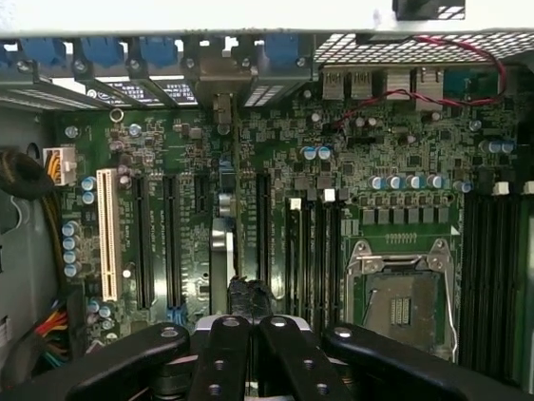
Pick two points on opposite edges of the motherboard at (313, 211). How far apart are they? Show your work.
Physical span ≈ 27.5 cm
Edges: (62, 200), (464, 219)
Span in pixels = √((464 - 62)² + (219 - 200)²) = 402 px
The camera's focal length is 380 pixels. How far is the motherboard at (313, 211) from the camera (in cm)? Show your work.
Distance = focal length · physical span / span in pixels = 380 · 27.5 / 402 = 26.0 cm
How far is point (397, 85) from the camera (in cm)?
22.0
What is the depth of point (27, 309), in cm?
21.8
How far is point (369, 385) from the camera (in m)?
0.094
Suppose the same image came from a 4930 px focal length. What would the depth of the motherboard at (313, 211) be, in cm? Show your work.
Distance = focal length · physical span / span in pixels = 4930 · 27.5 / 402 = 337.3 cm
